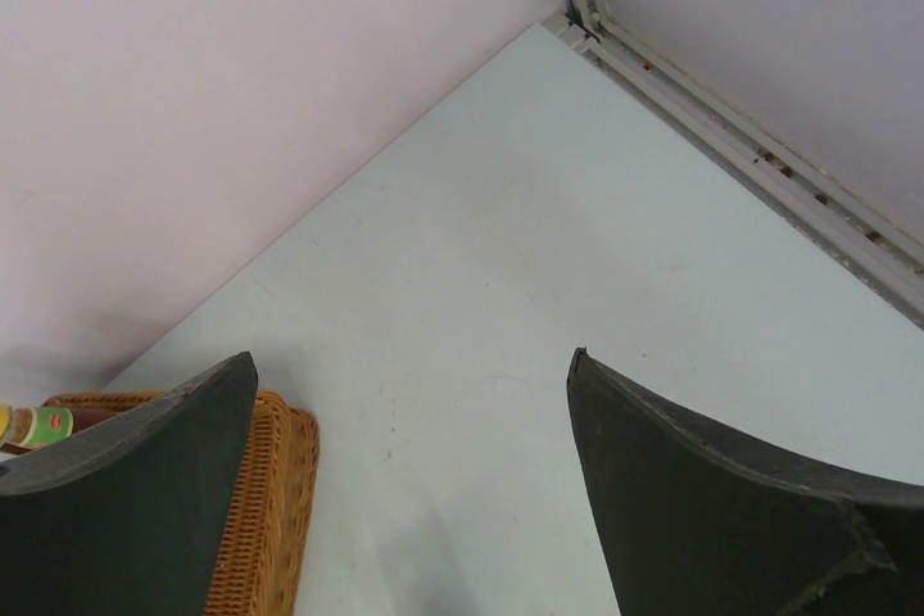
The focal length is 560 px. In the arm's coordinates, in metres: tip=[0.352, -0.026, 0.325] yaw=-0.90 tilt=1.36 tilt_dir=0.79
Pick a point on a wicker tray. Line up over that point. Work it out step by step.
Wicker tray: pixel (257, 570)
Spot straight below the gripper: (615, 490)
Error right in the image ≈ -0.277 m
Error up in the image ≈ -0.055 m
Image right, in the arm's axes = (cos(yaw), sin(yaw)) = (cos(-0.90), sin(-0.90)) = (0.622, -0.783)
Image up, in the arm's axes = (-sin(yaw), cos(yaw)) = (0.783, 0.622)
Move = error right × image right + error up × image up = -0.277 × (0.622, -0.783) + (-0.055) × (0.783, 0.622) = (-0.215, 0.183) m
Target = tip + move = (0.352, -0.026) + (-0.215, 0.183) = (0.137, 0.157) m
Distance to move = √((-0.215)² + 0.183²) = 0.282 m
Lined up before the move (within 0.02 m)? 0.282 ≥ 0.02, so no
